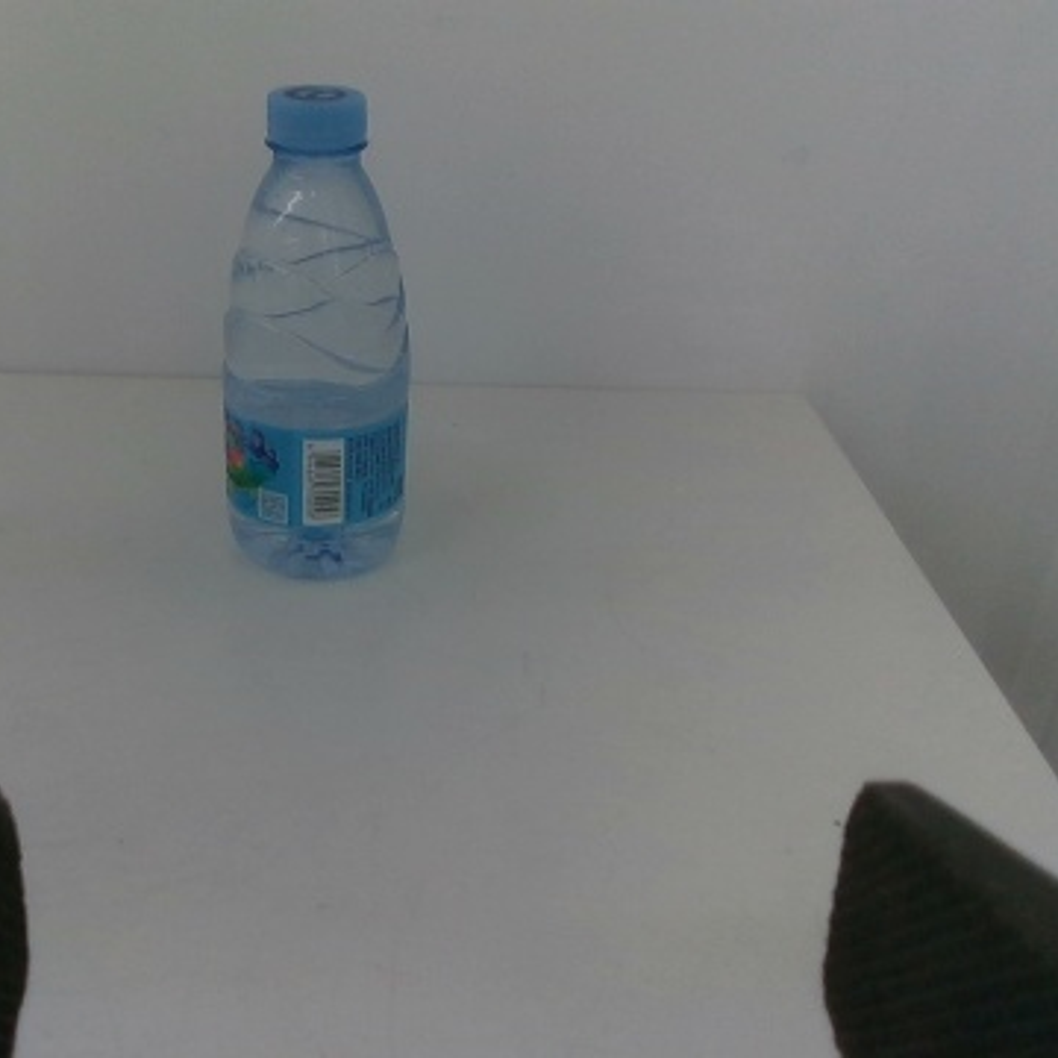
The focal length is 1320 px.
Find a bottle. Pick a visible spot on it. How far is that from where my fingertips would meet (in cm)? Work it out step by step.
Where the fingertips would meet: pixel (421, 894), depth ≈ 11.9 cm
Bottle: pixel (315, 368), depth ≈ 44.3 cm
Forward = object depth - fingertip depth = 44.3 - 11.9 = 32.4 cm
Right of the fingertips ≈ -1.5 cm
Down from the fingertips ≈ -8.8 cm
Distance = √(forward² + right² + down²) = √(32.4² + (-1.5)² + (-8.8)²) = 33.6 cm
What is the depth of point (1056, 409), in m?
0.642
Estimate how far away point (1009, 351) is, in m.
0.627
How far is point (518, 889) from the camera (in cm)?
34.5
